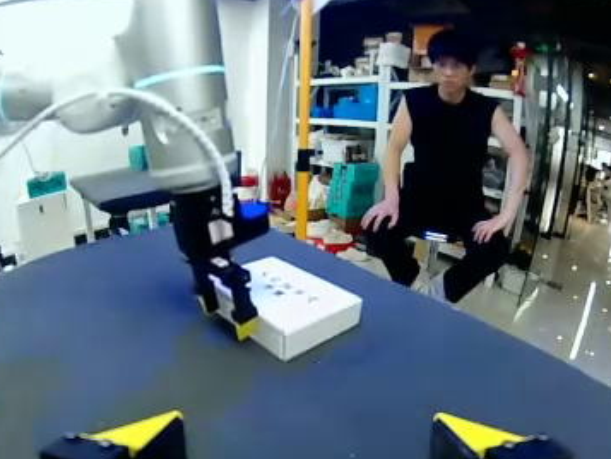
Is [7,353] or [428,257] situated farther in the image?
[428,257]

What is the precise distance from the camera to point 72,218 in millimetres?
2621

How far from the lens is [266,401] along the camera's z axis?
34.9 cm

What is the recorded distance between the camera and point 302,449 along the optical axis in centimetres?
28.7

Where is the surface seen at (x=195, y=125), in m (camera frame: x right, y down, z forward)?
(-0.105, -0.103, 0.330)

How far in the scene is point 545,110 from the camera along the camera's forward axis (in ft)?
6.540

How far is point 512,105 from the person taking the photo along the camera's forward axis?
7.026ft

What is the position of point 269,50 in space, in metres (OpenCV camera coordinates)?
(-0.374, -1.927, 3.489)

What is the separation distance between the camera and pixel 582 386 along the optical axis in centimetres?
35.0

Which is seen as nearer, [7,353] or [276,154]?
[7,353]

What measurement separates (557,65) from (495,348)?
2383mm

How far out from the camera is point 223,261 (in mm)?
403

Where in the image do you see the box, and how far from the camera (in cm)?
[307, 304], 47.3 cm

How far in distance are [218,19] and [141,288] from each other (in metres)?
0.466

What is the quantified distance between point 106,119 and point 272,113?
3.577m

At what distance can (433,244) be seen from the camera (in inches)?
66.69

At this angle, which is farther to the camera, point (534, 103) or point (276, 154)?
point (276, 154)

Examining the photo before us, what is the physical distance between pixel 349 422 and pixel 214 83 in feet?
1.215
